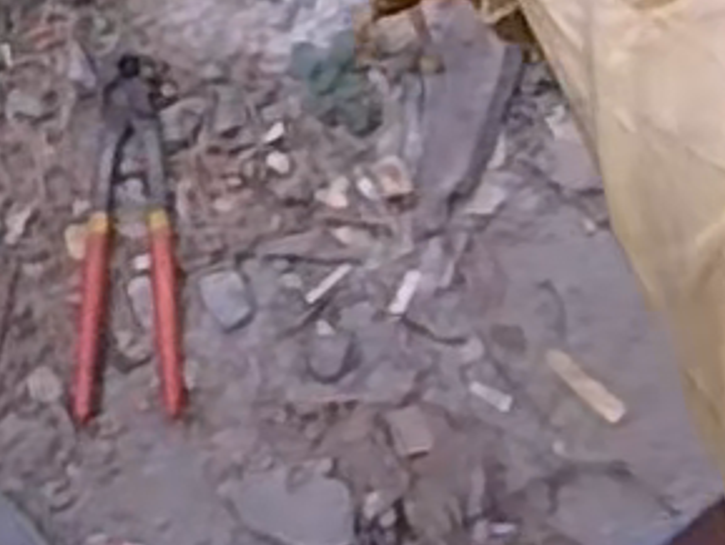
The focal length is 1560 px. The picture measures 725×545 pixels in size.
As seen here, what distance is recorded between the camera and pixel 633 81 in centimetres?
36.3

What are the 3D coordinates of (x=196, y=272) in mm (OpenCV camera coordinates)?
(-99, 0, 939)

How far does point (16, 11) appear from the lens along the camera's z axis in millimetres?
954

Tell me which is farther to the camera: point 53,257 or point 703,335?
point 53,257

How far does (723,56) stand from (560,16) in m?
0.045

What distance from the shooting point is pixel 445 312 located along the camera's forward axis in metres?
0.957

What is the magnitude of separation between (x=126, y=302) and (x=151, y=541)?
0.460 feet

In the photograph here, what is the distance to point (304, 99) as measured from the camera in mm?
957

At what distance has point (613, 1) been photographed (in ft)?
1.191

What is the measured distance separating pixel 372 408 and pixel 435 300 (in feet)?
0.256

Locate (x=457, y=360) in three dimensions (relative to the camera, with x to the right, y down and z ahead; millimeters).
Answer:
(58, 54, 953)

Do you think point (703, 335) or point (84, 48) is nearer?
point (703, 335)

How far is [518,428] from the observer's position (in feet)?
3.112

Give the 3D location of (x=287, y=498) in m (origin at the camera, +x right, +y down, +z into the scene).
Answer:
(-0.044, 0.132, 0.918)

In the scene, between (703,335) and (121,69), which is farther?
(121,69)

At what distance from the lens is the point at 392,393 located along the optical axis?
0.940m

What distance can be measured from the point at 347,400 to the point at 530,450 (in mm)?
116

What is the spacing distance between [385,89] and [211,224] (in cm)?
13.7

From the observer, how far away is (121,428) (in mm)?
921

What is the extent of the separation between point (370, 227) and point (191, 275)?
11.3 cm

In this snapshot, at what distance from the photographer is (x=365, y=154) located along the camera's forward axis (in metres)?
0.964
